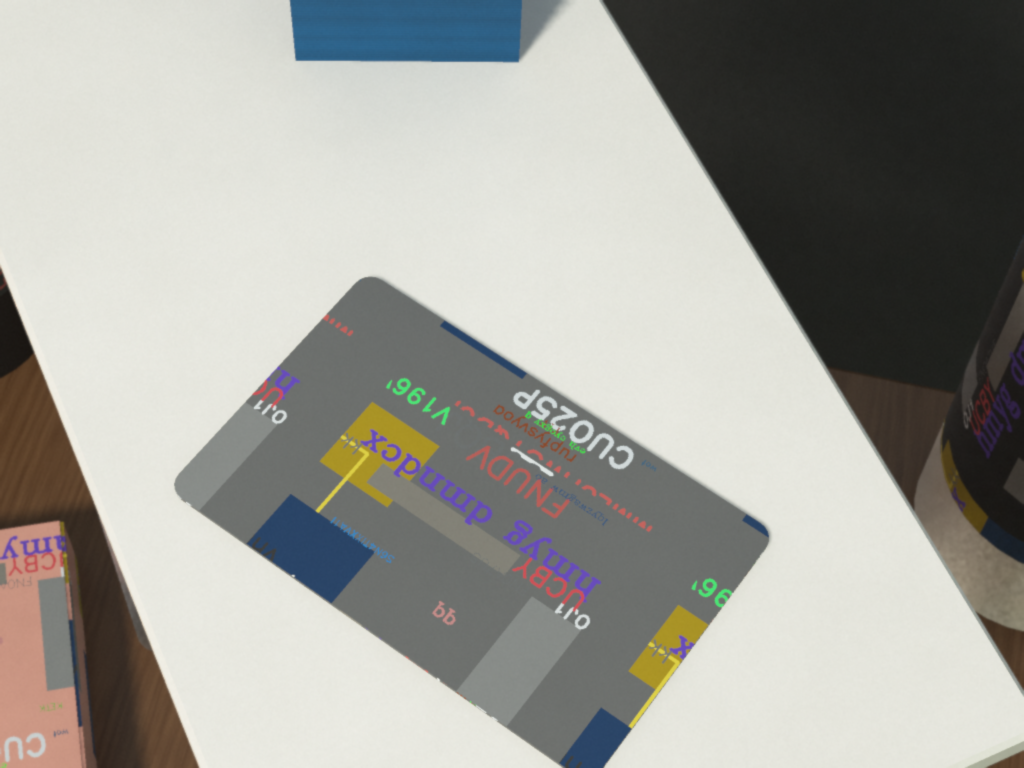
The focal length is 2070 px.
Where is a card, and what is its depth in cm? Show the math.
Pixel: (475, 522)
Opposite edges: (272, 372), (682, 660)
Apparent size = sqrt((682 - 272)**2 + (660 - 372)**2) = 501 px
Real size ~ 8.6 cm
Distance from the camera = focal length * real size / apparent size = 2070 * 8.6 / 501 = 35.5 cm
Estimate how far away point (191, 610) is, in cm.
33.4
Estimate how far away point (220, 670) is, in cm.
32.9
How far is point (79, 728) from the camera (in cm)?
57.4
